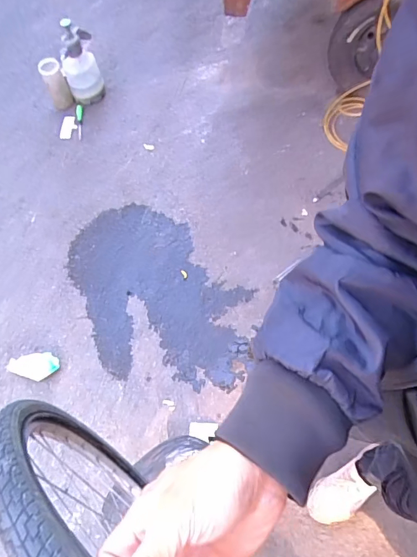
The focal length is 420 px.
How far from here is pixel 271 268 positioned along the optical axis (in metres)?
1.527

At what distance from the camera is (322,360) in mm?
294

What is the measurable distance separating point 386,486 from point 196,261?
96.2cm

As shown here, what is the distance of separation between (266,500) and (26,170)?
169.8cm

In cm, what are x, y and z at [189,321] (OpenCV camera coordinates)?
(-6.6, 14.9, 145.5)

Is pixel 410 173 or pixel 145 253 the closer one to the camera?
pixel 410 173

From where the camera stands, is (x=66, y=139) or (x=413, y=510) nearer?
(x=413, y=510)

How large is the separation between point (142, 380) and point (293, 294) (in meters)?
1.118

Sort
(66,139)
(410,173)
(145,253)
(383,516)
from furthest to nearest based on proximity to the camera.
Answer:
(66,139)
(145,253)
(383,516)
(410,173)

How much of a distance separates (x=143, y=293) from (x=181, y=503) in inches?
49.66

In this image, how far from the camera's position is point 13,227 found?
62.99 inches

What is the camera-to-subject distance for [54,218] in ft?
5.300

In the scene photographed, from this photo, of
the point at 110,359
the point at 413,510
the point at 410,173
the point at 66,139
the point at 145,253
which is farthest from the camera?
the point at 66,139

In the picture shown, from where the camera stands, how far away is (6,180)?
165.1cm

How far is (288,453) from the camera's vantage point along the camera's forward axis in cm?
28.4

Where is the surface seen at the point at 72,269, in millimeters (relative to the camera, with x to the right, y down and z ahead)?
(-505, -31, 1545)

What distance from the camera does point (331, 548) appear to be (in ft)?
3.887

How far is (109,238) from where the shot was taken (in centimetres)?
159.3

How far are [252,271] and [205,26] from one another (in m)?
1.293

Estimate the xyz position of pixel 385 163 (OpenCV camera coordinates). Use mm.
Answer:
(113, -73, 274)

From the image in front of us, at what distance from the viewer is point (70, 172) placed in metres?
1.697

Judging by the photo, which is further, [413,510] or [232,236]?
[232,236]

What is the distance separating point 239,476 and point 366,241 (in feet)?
0.635
